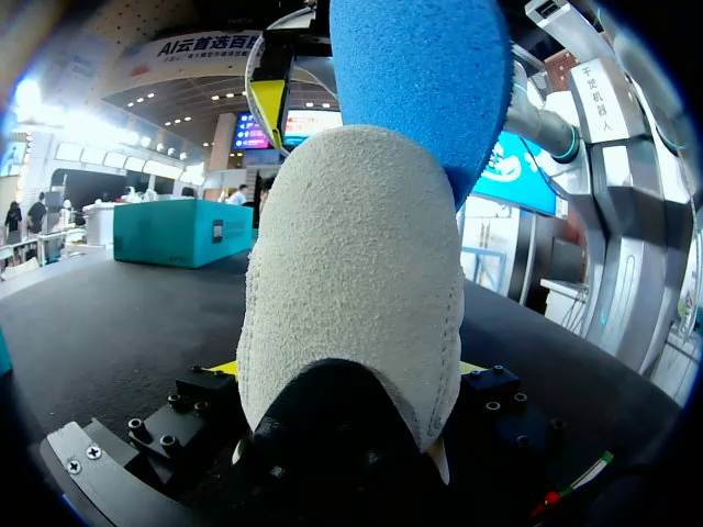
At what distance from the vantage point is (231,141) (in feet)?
18.499

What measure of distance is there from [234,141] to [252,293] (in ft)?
25.424

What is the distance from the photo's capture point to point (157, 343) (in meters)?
0.143

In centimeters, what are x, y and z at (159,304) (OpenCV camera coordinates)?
(-23.2, 4.4, 21.2)

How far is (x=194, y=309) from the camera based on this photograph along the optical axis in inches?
8.88

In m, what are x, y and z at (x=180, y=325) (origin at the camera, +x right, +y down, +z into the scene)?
(-0.168, 0.056, 0.182)

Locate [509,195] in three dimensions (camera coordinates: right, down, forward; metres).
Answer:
(1.161, -0.533, 1.345)

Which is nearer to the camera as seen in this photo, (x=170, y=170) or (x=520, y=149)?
(x=520, y=149)

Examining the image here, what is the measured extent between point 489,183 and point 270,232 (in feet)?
5.705

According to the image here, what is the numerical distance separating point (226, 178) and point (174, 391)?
681.0cm

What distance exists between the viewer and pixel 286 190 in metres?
0.062

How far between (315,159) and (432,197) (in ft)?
0.115

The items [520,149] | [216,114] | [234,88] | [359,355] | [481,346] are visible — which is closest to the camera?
[359,355]

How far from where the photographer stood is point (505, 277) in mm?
1887

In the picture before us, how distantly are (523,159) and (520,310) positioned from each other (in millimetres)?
1695

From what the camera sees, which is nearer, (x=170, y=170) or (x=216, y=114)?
(x=170, y=170)

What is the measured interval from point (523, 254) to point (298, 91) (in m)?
7.586

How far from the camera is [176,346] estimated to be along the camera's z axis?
0.485 feet

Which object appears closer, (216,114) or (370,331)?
(370,331)

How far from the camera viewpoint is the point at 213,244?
465 millimetres

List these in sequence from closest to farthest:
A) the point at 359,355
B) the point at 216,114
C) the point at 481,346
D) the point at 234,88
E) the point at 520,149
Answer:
the point at 359,355 < the point at 481,346 < the point at 520,149 < the point at 234,88 < the point at 216,114

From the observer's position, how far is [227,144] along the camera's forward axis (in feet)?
18.387

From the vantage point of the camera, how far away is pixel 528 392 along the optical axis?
0.124 meters
